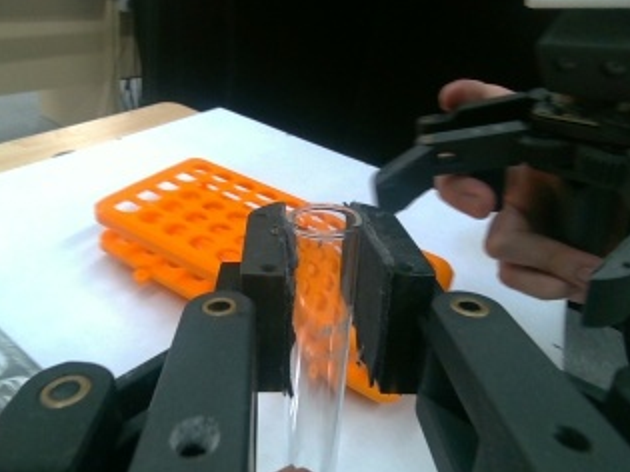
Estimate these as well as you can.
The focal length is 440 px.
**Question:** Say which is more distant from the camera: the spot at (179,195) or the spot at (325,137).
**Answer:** The spot at (325,137)

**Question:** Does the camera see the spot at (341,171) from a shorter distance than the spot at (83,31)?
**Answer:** Yes

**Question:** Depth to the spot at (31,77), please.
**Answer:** 143.7 cm

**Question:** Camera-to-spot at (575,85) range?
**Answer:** 19.5 cm

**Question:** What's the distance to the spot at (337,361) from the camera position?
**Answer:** 9.2 cm

